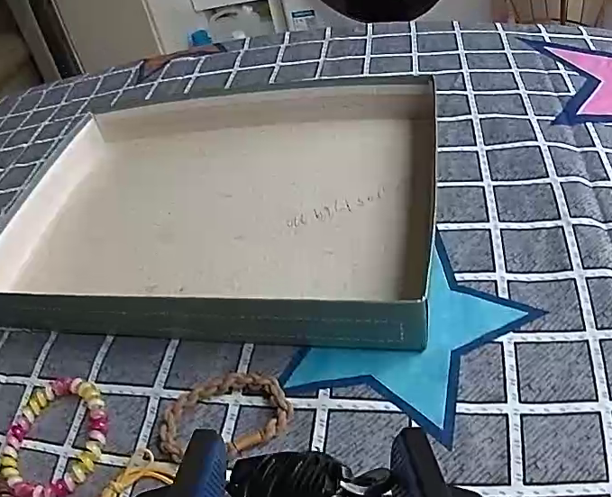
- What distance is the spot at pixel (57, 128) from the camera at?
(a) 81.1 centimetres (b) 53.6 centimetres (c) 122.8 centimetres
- b
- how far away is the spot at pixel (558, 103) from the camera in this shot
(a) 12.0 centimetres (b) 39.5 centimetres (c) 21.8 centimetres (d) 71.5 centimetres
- b
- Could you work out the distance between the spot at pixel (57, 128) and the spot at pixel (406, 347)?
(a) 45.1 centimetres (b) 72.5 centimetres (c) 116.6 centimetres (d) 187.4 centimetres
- a
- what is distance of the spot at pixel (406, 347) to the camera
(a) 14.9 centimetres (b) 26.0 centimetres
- b
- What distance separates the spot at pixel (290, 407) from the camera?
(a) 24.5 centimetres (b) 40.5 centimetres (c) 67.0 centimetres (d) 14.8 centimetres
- a
